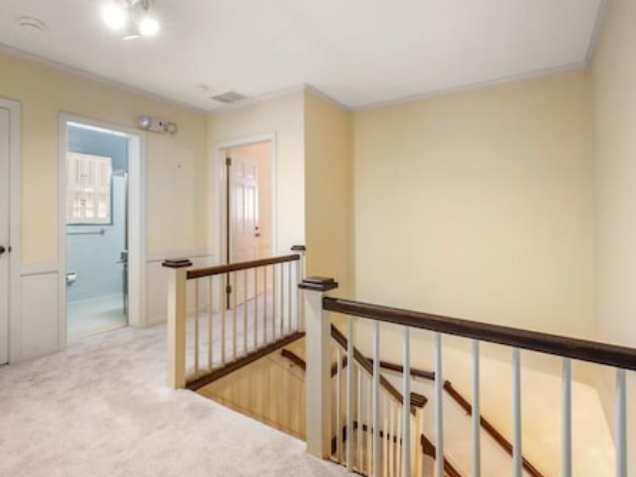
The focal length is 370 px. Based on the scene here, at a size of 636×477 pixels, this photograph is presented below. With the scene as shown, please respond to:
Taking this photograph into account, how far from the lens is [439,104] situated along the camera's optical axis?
13.5 feet

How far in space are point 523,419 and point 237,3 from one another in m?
4.32

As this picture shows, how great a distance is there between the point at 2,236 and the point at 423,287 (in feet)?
13.1

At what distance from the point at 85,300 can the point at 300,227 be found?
3514 mm

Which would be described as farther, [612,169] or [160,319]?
[160,319]

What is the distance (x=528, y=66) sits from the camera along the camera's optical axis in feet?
11.6

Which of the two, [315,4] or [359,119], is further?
[359,119]

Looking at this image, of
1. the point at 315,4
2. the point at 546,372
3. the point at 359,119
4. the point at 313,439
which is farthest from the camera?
the point at 359,119

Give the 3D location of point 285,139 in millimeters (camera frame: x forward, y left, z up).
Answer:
(3862, 368, 1038)

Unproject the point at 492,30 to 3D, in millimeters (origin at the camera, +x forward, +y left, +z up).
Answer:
(2858, -1230, 1507)

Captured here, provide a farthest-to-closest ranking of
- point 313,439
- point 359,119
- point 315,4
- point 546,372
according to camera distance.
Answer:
1. point 359,119
2. point 546,372
3. point 315,4
4. point 313,439

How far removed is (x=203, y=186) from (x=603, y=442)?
454cm

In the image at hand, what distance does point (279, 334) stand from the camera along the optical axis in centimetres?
369

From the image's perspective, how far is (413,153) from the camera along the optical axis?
4267 mm

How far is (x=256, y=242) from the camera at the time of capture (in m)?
5.15

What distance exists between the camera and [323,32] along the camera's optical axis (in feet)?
8.97

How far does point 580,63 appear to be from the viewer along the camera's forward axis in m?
3.49

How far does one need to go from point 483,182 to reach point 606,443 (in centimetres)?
242

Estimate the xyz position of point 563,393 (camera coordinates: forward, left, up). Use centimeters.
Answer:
(145, -84, -54)

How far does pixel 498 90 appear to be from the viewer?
3.86 m

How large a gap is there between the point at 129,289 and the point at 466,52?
3845 mm

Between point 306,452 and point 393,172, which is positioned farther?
point 393,172

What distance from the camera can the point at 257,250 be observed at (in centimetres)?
525
